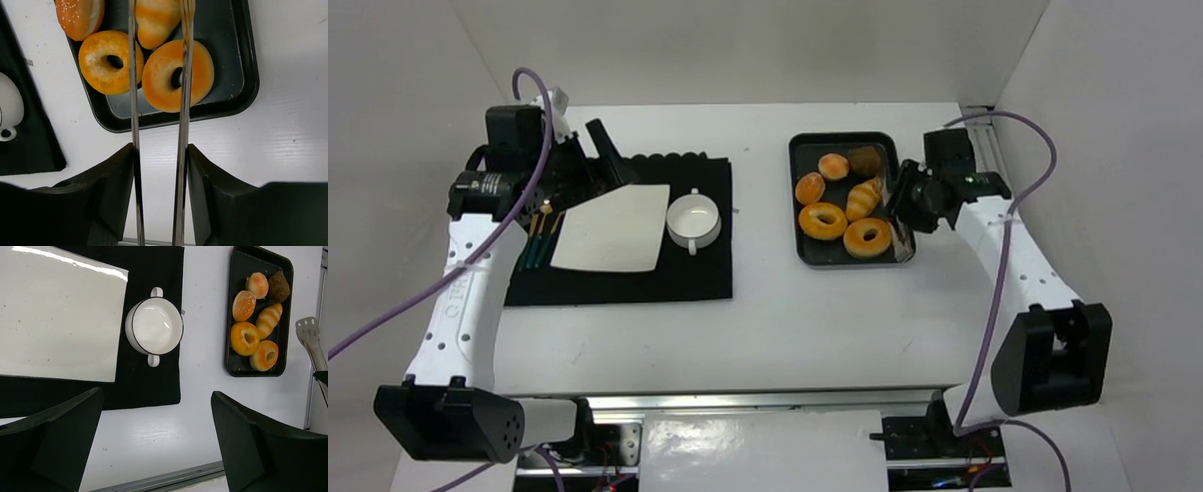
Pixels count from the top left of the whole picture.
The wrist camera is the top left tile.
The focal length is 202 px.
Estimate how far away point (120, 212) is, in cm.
10.3
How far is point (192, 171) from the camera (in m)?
0.111
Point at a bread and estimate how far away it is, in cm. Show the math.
Pixel: (156, 21)
Endpoints: (138, 24), (177, 24)
Apparent size = 177 − 138 = 39 px
Real size ≈ 4.8 cm
Distance from the camera = focal length × real size ÷ apparent size = 202 × 4.8 ÷ 39 = 24.9 cm
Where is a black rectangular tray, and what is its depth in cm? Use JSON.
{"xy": [236, 67], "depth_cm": 24.7}
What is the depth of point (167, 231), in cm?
37.4
